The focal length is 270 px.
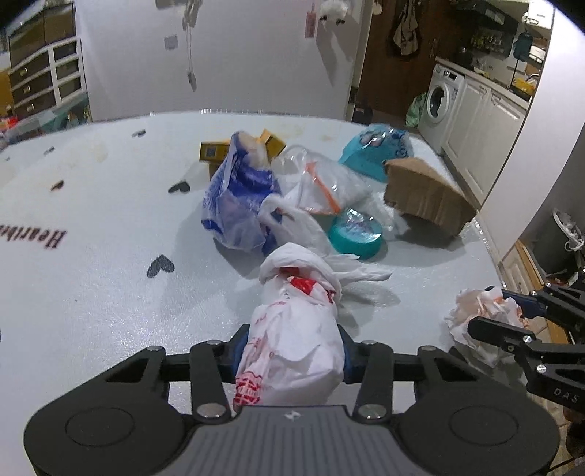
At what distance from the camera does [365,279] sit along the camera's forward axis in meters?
0.199

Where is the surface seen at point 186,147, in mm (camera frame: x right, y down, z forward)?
(-156, -179, 358)

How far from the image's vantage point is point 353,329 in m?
0.198

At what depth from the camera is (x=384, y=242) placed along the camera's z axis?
10.15 inches

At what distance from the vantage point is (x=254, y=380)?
0.103 m

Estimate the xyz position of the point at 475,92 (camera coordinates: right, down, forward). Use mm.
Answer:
(1395, -1335, 1403)

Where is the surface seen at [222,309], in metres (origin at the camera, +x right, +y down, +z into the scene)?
(-0.052, 0.032, 0.200)

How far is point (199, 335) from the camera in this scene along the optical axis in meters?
0.185

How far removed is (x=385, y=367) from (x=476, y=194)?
6.719 feet

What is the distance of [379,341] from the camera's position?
0.192 m

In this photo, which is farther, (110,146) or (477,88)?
(477,88)

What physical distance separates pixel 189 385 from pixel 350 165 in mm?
308

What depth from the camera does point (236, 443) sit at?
1.86 inches

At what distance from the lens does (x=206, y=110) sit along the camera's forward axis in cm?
91.5

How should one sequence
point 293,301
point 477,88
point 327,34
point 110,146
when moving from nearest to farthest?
point 293,301 < point 110,146 < point 327,34 < point 477,88

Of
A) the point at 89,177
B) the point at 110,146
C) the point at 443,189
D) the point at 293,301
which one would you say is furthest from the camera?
the point at 110,146

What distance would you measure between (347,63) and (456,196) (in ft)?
2.633

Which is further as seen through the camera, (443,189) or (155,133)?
(155,133)

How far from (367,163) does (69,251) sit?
0.370 m

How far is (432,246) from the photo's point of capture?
26.1cm

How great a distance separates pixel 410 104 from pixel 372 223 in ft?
10.287

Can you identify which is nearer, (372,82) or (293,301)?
(293,301)

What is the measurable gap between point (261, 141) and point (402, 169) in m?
0.164
